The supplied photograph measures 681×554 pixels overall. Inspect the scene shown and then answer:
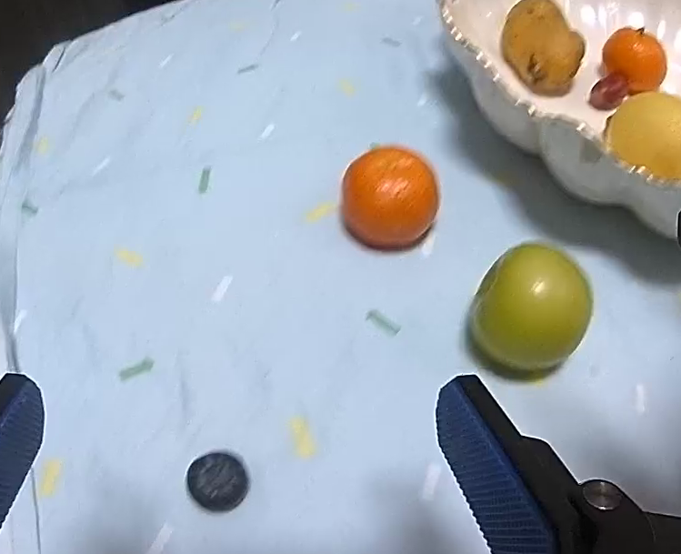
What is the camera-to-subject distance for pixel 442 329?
0.23 metres

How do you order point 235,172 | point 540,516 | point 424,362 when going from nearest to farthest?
1. point 540,516
2. point 424,362
3. point 235,172

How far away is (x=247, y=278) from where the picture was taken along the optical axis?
24.2cm

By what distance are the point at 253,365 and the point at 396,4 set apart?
0.33 m

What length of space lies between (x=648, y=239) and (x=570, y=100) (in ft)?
0.36

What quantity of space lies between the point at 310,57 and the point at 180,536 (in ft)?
1.00

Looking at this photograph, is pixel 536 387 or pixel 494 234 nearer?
pixel 536 387

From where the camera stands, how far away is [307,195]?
0.903ft

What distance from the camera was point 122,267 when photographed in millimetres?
242

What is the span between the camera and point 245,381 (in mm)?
211

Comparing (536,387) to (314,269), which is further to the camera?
(314,269)

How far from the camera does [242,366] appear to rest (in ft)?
0.71

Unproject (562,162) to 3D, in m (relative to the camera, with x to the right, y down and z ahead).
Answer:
(0.099, -0.048, 0.229)

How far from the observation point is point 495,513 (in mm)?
88

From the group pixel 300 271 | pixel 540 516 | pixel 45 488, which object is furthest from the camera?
pixel 300 271

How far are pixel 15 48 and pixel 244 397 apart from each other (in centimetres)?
54.1

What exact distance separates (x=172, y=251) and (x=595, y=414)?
198mm

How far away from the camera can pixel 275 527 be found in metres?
0.18

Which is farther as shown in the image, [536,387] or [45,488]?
[536,387]

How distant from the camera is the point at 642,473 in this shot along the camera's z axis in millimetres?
185

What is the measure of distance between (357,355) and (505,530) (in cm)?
13.9

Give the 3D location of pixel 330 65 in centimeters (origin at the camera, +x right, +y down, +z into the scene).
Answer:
(-0.4, -13.9, 35.1)

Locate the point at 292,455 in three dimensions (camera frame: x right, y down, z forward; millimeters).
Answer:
(-16, 64, 193)
